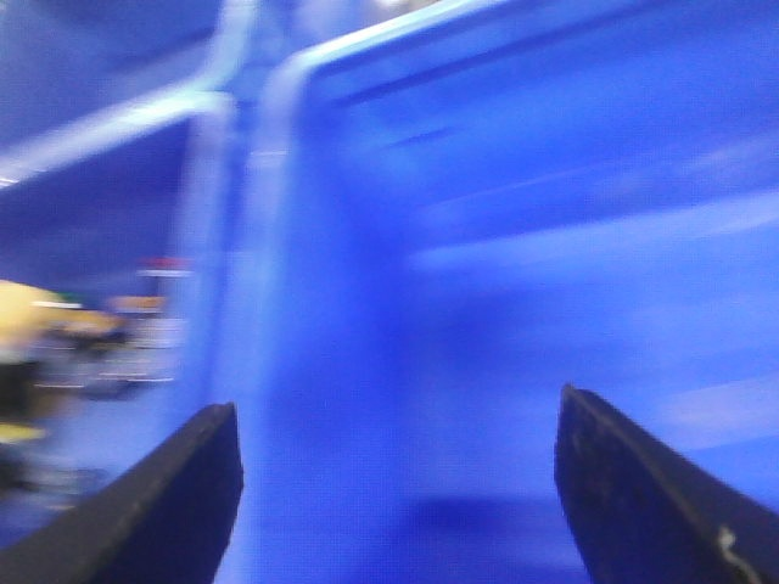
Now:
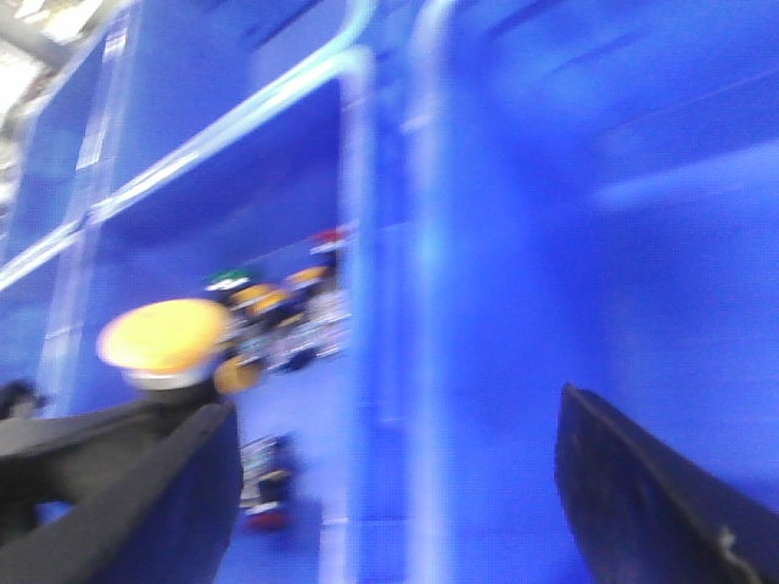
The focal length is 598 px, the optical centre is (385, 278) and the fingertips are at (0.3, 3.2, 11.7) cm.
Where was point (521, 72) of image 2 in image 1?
[357, 143]
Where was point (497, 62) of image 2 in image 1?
[337, 129]
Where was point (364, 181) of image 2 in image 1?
[212, 210]
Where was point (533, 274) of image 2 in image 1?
[356, 312]
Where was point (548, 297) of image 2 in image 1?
[367, 334]
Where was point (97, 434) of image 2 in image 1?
out of view
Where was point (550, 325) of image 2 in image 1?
[368, 358]
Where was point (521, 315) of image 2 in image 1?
[343, 345]
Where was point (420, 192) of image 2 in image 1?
[262, 225]
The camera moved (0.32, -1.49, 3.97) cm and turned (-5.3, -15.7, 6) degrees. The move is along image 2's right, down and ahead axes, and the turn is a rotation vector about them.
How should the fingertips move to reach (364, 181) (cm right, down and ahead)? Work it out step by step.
In image 1: (212, 210)
Lens distortion: small, but the parallax is too slight for a reliable depth
Depth: about 31.4 cm
Right of the camera = (x - centre x) * depth / focal length = (364 - 385) * 31.4 / 598 = -1.1 cm
Down from the camera = (y - centre y) * depth / focal length = (181 - 278) * 31.4 / 598 = -5.1 cm
Offset = (right, down, depth) - fingertips = (-1.1, -5.1, 31.4) - (0.3, 3.2, 11.7) = (-1.4, -8.3, 19.7) cm
Between the fingers? no
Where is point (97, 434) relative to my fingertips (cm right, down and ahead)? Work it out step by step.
In image 1: out of view, so can't triangulate
Depth: about 21.5 cm
Right of the camera: about -10.2 cm
Down from the camera: about 5.6 cm
Offset = (right, down, depth) - fingertips = (-10.2, 5.6, 21.5) - (0.3, 3.2, 11.7) = (-10.5, 2.4, 9.8) cm
Between the fingers? no
